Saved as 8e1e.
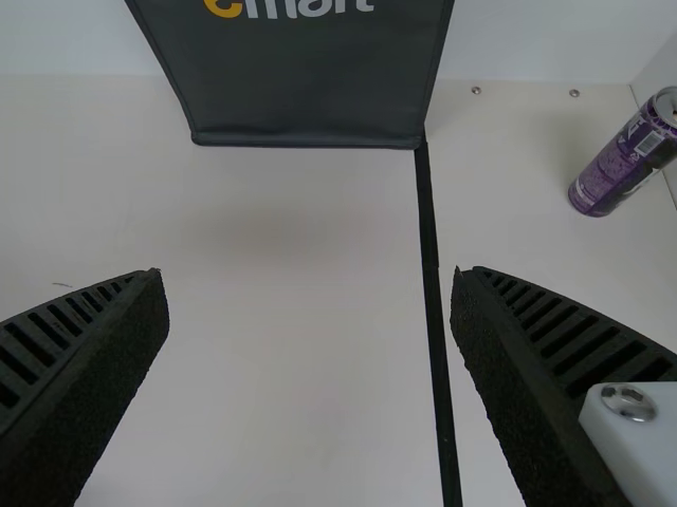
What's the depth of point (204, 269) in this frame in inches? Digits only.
18.4
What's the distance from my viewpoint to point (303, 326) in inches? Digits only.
17.4
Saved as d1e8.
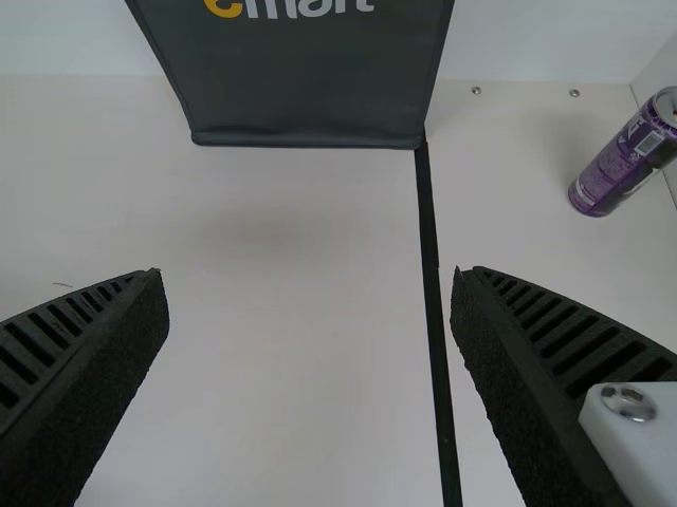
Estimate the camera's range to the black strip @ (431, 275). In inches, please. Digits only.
18.5
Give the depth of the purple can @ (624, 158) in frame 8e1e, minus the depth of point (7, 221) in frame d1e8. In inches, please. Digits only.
-2.9
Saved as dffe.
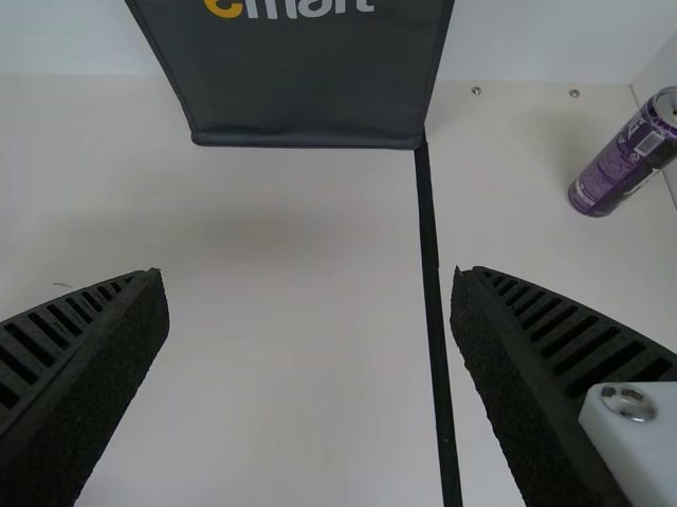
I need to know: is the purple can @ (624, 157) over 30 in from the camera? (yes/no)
no
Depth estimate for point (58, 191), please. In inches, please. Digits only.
20.1
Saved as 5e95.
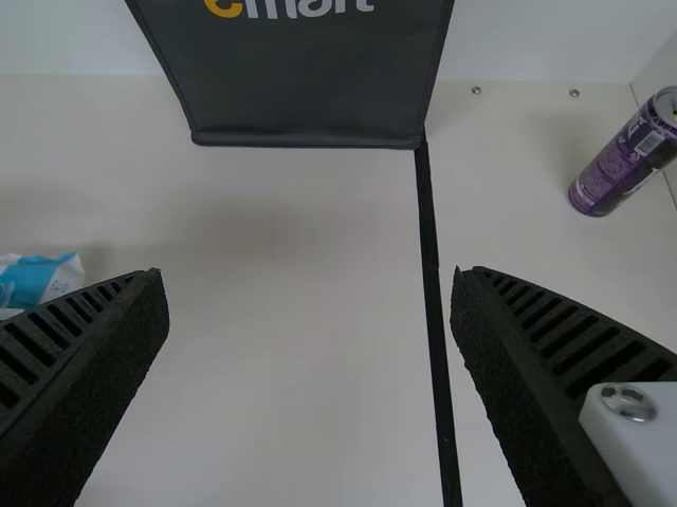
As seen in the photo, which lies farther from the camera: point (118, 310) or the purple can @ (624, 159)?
purple can @ (624, 159)
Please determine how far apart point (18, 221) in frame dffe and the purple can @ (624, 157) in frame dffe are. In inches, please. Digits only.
26.8
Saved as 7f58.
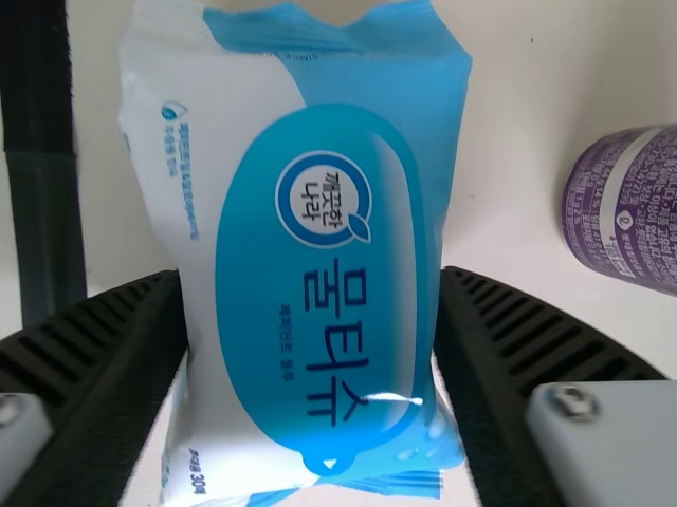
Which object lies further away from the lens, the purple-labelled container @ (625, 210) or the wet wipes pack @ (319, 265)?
purple-labelled container
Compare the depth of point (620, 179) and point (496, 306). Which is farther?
point (620, 179)
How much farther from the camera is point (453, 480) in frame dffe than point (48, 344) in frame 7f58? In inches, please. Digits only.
11.9
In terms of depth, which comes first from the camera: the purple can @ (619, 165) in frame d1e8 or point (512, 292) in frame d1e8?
point (512, 292) in frame d1e8
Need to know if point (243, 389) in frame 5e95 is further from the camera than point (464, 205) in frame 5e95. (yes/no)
no
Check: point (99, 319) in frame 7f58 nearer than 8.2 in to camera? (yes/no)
yes
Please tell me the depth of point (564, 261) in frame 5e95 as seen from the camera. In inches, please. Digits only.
18.8
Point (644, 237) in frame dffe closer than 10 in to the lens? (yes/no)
no
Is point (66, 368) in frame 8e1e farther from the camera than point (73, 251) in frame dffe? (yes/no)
no
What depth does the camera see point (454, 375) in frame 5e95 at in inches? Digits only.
16.6
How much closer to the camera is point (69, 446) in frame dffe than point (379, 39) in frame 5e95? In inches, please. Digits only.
13.3
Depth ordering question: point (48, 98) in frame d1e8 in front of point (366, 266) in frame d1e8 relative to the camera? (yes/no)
no
